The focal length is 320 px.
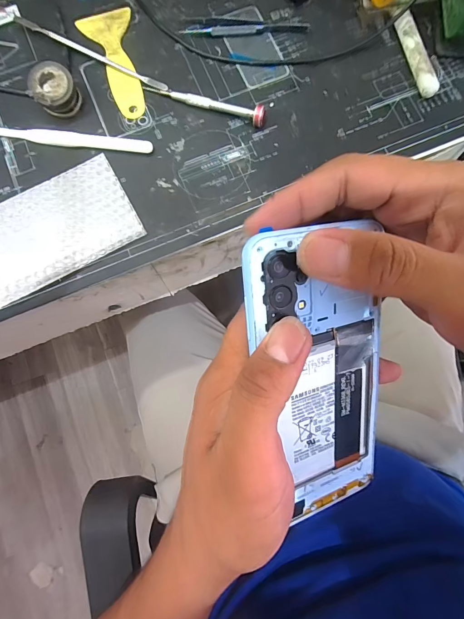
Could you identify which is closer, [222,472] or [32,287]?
[222,472]

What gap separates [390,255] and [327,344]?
0.062 metres

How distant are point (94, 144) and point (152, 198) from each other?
0.263 ft

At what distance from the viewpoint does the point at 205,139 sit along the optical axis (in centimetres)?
30.9

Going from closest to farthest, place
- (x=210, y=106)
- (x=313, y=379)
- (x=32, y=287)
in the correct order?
(x=313, y=379)
(x=32, y=287)
(x=210, y=106)

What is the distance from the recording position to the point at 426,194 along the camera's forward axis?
0.417 ft

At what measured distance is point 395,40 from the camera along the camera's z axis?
32.4 centimetres

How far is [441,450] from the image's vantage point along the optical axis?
0.362 metres

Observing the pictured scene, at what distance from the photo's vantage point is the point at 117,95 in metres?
0.315

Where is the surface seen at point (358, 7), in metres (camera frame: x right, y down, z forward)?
(0.128, -0.304, 0.324)

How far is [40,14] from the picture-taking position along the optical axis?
0.330 m

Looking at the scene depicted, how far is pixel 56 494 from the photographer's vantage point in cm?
101.3

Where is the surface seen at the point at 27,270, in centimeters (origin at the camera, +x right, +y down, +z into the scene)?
(-17.7, -3.4, 27.7)

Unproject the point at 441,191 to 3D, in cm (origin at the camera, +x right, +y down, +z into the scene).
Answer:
(8.1, -4.6, 12.5)

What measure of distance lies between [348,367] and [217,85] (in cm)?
30.3

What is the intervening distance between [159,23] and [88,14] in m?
0.075

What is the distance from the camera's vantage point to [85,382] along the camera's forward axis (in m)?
1.048

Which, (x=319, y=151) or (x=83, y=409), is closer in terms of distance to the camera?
(x=319, y=151)

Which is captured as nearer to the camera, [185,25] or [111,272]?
[111,272]

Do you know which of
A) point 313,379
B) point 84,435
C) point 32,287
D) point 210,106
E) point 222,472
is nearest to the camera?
point 222,472

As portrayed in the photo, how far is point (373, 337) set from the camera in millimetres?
173

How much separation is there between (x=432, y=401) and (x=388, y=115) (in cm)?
33.4

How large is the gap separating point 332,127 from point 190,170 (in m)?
0.144
